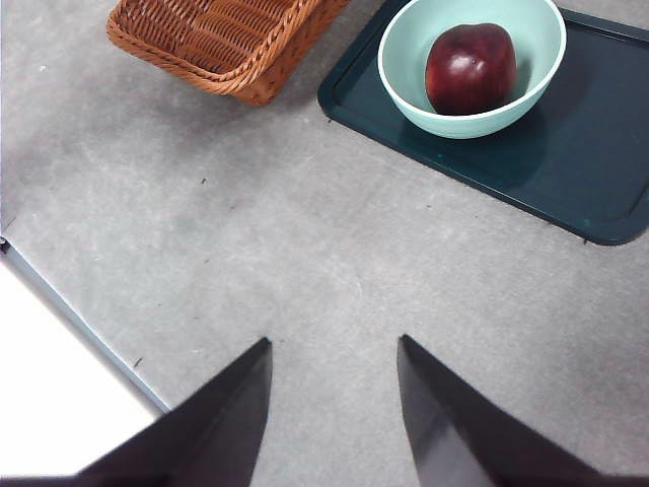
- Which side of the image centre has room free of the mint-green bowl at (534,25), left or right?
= left
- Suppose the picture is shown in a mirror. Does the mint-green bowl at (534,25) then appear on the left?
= yes
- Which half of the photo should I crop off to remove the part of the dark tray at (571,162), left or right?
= right
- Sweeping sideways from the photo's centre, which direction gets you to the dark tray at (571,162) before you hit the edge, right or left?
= right
